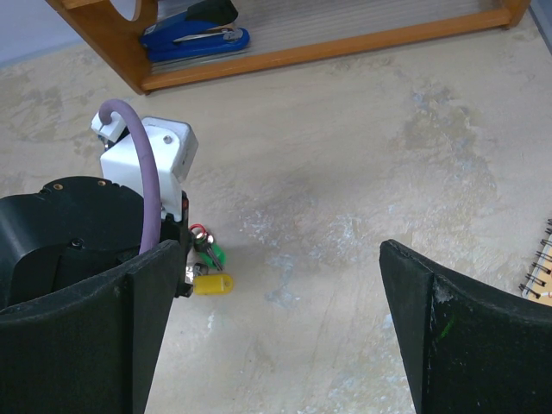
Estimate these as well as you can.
Query: Range to the surface at (398, 375)? Answer in a sentence.
Result: The estimated depth of the surface at (398, 375) from the camera is 12.6 inches.
Query: Find the real distance, not the image one, between the surface at (235, 78) and the surface at (39, 51). Answer in a sentence.
Result: The surface at (39, 51) lies at a distance from the surface at (235, 78) of about 15.1 inches.
Query: closer one? the surface at (192, 77) / the surface at (39, 51)
Answer in a sentence.
Result: Measured from the camera, the closer of the surface at (192, 77) and the surface at (39, 51) is the surface at (192, 77).
Query: Q: distance between the surface at (454, 399) and the surface at (398, 375)? Answer in a sentence.
Result: Measured point to point, the surface at (454, 399) and the surface at (398, 375) are 10.4 inches apart.
Query: How far off is the surface at (454, 399) from whoever took this picture? Answer in a sentence.
Result: In camera coordinates, the surface at (454, 399) has a depth of 3.4 inches.
